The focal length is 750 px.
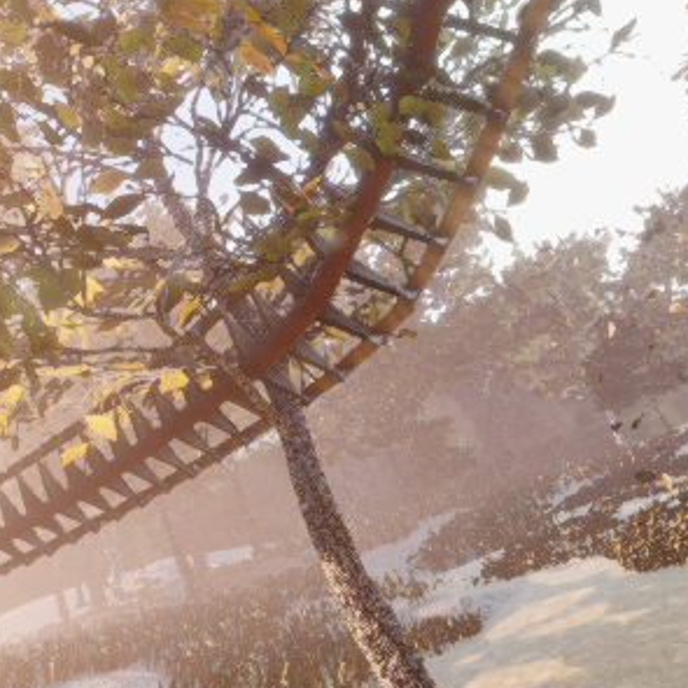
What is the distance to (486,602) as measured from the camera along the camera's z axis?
2762cm

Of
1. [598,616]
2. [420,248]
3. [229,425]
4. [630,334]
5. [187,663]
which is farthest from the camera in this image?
[420,248]

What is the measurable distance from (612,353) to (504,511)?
13181 mm

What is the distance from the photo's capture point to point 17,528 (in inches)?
664

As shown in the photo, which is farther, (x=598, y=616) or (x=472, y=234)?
(x=472, y=234)

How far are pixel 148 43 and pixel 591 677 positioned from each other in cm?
1557

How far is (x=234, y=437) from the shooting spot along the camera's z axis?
14430 mm

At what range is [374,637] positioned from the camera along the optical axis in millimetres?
11865

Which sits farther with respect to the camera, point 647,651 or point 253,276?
point 647,651

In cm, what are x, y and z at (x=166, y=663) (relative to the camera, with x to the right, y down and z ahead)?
(-723, 1245, 3088)

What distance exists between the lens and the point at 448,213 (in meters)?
10.3

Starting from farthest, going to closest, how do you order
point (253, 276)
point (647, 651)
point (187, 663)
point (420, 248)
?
point (420, 248) > point (187, 663) > point (647, 651) > point (253, 276)

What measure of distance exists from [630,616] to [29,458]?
1497 centimetres

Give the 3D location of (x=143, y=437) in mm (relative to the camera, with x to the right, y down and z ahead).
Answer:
(-3891, 1706, 14247)

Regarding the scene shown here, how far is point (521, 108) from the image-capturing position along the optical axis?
12.0m

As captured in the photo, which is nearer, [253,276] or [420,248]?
[253,276]

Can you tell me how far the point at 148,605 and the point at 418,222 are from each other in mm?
68962

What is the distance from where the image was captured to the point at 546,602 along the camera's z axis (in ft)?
80.1

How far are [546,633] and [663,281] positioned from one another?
53.6 metres

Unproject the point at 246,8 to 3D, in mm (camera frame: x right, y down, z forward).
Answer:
(-1094, -3724, 7766)

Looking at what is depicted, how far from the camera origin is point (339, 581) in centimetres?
1205

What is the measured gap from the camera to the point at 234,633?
115 feet

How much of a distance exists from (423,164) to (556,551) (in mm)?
23657
